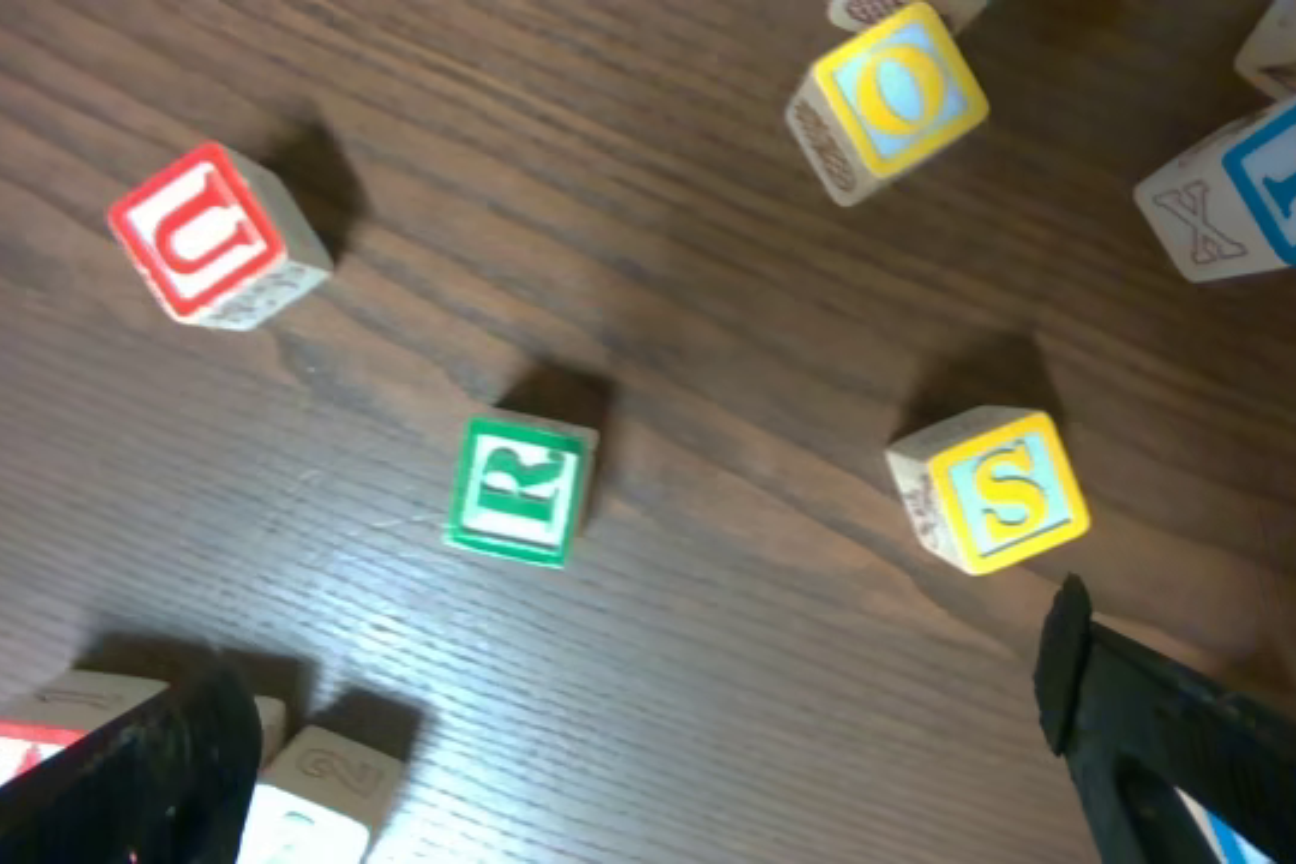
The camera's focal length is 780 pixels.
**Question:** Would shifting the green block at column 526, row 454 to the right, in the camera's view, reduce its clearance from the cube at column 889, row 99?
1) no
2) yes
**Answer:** 2) yes

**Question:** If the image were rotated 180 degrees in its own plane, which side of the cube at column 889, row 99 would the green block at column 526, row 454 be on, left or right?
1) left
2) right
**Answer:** 2) right

